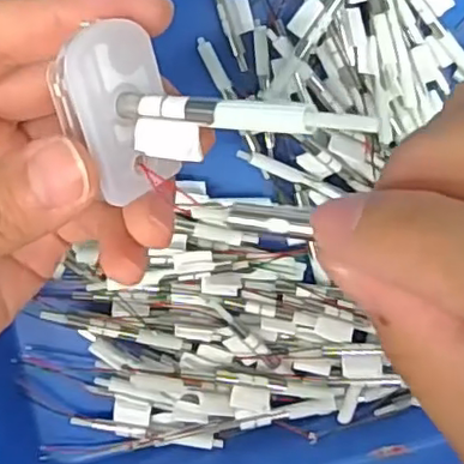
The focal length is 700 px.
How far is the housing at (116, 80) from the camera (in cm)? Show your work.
Opposite edges: (78, 30), (160, 184)
True span: about 3.7 cm
Span in pixels = sqrt((160 - 78)^2 + (184 - 30)^2) = 174 px
Distance = focal length * true span / span in pixels = 700 * 3.7 / 174 = 14.9 cm
